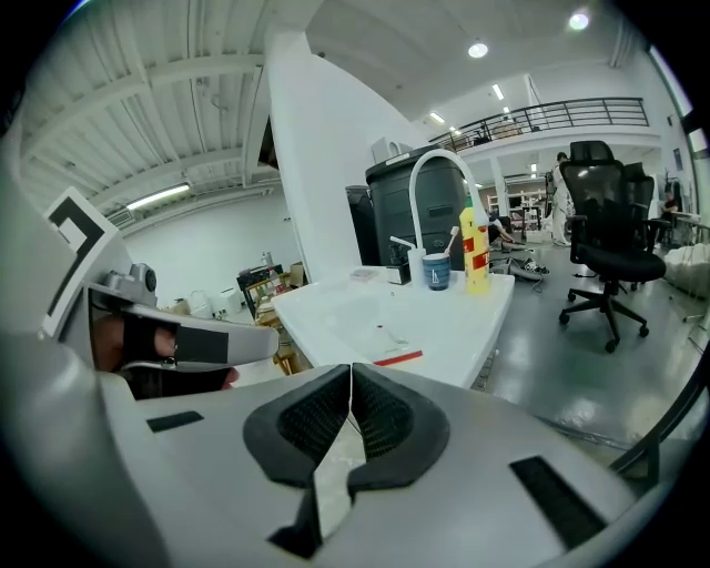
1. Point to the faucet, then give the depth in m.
(414, 201), 0.43m
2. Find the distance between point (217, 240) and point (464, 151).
7.10m.
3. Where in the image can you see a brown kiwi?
Can't see any brown kiwi.
